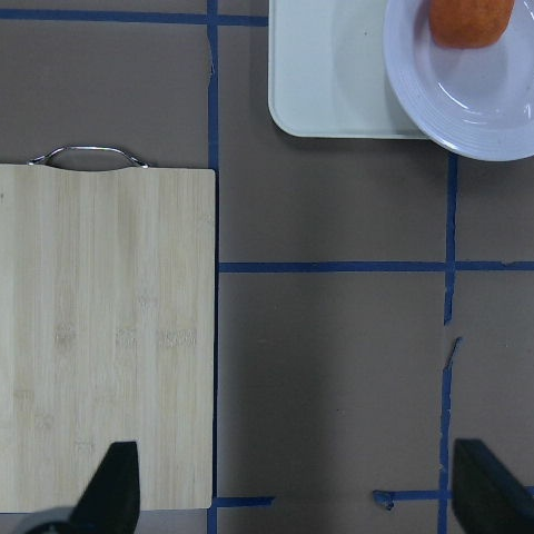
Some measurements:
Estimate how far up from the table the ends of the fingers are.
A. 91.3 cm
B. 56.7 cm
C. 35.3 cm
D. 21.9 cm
C
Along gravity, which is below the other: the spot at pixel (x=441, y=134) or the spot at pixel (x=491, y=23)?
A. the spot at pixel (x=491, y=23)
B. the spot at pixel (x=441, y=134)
B
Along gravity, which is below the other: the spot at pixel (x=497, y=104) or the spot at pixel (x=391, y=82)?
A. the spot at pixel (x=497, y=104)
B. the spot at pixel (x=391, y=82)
A
